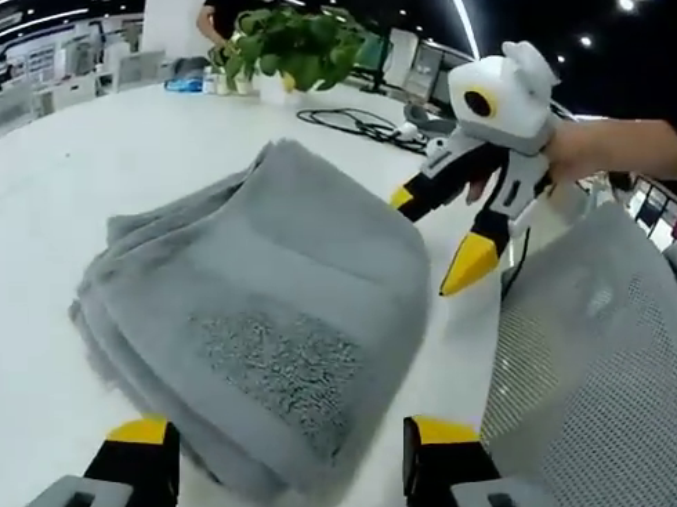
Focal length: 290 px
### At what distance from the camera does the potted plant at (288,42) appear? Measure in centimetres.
~53.3 cm

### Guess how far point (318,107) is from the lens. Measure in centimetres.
~73.6 cm

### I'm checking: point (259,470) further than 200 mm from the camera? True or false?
false

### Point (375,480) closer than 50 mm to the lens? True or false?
false

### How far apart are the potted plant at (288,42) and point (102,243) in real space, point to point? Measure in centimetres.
~59.6 cm

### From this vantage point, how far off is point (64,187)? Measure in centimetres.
~22.9 cm

